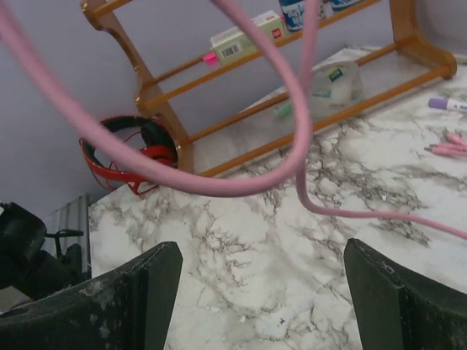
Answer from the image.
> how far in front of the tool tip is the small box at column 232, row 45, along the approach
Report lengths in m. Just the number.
0.428
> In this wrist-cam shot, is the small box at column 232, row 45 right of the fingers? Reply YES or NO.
NO
